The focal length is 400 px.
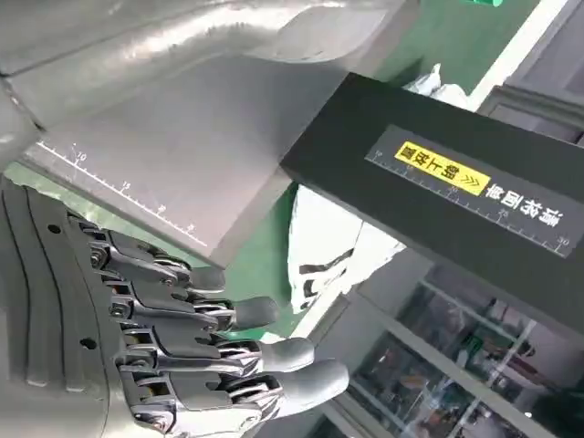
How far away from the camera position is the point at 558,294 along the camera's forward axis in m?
0.321

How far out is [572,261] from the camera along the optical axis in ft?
1.071

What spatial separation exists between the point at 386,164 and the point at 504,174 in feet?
0.356

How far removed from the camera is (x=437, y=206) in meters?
0.386

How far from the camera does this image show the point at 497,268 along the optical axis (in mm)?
345

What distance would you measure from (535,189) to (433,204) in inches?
3.26

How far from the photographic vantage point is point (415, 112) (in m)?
0.434

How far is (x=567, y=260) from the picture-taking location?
0.328 m

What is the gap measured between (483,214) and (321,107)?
0.739 feet

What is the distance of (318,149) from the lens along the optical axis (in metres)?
0.468

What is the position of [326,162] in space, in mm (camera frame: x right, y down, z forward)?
(38, -64, 457)

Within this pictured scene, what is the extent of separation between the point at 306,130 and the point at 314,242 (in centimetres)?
18.6

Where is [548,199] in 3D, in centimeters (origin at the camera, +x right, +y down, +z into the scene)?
(21.8, -1.7, 35.1)

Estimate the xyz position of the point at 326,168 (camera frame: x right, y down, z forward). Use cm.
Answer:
(3.8, -5.7, 45.4)

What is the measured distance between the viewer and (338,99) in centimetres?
48.4

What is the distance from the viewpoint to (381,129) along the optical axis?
1.452 ft
